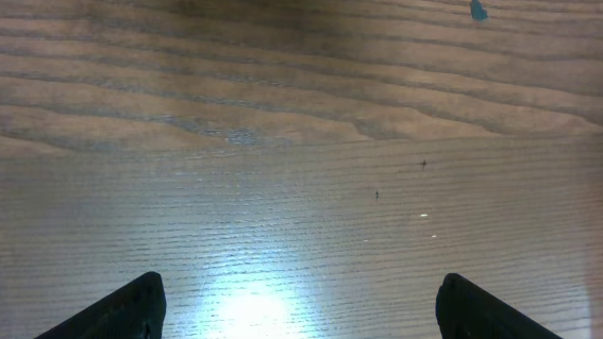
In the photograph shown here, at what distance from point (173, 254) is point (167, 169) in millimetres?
52

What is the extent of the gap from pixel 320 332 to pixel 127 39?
0.709ft

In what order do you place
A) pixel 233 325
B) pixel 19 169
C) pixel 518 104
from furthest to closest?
pixel 518 104
pixel 233 325
pixel 19 169

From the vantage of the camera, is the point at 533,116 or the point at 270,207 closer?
the point at 270,207

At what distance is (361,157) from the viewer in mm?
222

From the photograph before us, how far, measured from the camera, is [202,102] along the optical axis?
198 millimetres

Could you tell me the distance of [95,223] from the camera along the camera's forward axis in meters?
0.195

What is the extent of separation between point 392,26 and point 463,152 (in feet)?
0.319

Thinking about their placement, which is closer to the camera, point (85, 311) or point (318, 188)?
point (85, 311)

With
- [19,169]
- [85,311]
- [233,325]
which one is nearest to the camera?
[85,311]

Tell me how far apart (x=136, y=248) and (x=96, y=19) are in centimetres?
12.8

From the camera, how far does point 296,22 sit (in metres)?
0.203

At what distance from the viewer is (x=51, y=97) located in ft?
0.595

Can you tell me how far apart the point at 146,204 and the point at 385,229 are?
15.2cm

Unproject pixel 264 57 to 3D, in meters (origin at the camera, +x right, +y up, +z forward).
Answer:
(-0.022, 0.065, 0.202)

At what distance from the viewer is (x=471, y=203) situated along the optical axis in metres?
0.245

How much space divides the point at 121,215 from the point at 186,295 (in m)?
0.063

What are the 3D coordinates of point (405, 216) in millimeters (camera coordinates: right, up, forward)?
(71, -32, 235)

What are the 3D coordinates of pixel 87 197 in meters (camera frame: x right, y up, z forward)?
(-0.120, -0.016, 0.192)

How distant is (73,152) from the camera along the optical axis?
0.615 ft

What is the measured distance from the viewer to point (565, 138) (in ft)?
0.832

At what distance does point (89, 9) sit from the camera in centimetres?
17.9

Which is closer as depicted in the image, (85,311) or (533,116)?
(85,311)
